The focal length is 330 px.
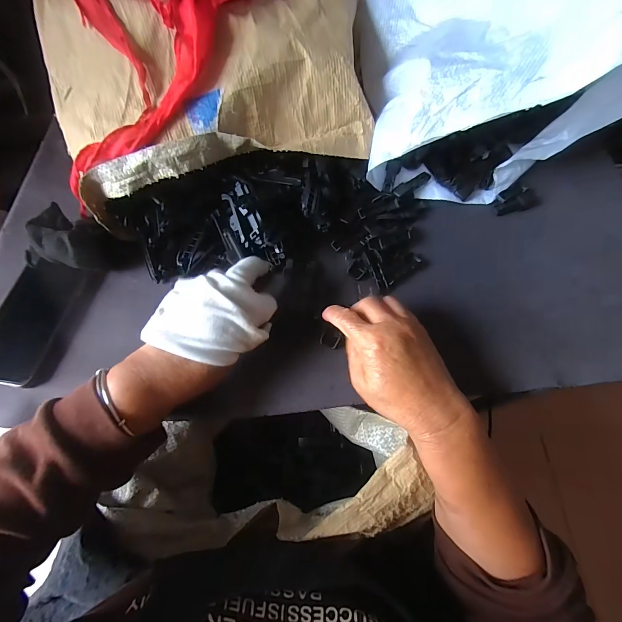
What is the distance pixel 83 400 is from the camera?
9.66 inches

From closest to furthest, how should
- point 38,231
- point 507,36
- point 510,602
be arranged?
1. point 510,602
2. point 507,36
3. point 38,231

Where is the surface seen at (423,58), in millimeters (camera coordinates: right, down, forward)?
(110, -248, 322)

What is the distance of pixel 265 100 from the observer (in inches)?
13.31

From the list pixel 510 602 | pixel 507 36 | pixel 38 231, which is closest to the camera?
pixel 510 602

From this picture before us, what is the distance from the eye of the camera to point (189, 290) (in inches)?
11.59

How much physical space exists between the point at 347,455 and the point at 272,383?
0.679 feet

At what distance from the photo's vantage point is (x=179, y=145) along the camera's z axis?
322 millimetres

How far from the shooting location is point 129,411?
0.25 m

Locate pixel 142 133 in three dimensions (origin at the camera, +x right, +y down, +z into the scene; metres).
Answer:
(-0.161, -0.169, 0.314)

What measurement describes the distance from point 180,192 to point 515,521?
1.479ft

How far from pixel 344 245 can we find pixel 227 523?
1.121 ft

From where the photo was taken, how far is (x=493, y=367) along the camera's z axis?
1.084 feet

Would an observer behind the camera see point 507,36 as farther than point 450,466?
Yes

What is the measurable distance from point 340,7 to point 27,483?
508 mm

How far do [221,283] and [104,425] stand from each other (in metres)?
0.14

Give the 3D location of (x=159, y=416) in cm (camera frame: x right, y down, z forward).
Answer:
(-12.5, 8.6, 27.0)

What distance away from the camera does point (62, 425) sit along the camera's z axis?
235 millimetres

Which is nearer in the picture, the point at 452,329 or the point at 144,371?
the point at 144,371

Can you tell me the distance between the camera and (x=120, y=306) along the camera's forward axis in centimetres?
36.5

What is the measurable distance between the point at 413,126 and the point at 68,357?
42.7 cm

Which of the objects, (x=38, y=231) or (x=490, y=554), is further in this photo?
(x=38, y=231)

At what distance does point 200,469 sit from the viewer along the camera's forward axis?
1.400 ft
